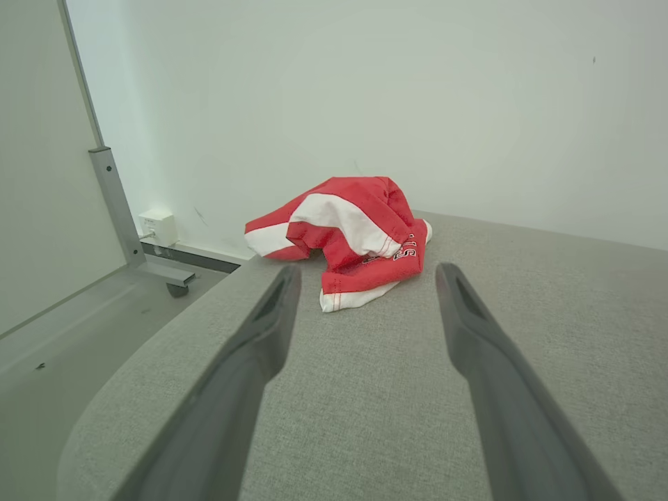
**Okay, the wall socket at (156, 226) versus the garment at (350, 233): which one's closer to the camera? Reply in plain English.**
It looks like the garment is nearer.

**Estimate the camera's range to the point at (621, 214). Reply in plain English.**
Roughly 55.7 cm.

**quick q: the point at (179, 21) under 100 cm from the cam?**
yep

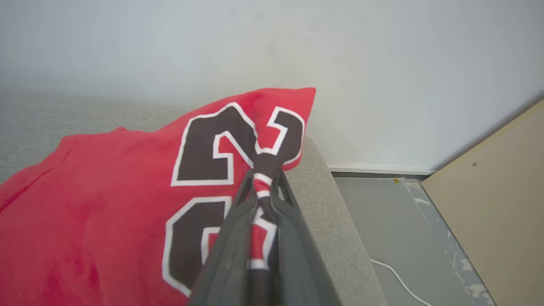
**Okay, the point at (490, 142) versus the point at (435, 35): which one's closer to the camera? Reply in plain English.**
It looks like the point at (435, 35) is nearer.

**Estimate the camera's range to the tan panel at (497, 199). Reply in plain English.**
Roughly 61.9 cm.

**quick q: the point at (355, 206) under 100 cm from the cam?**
yep

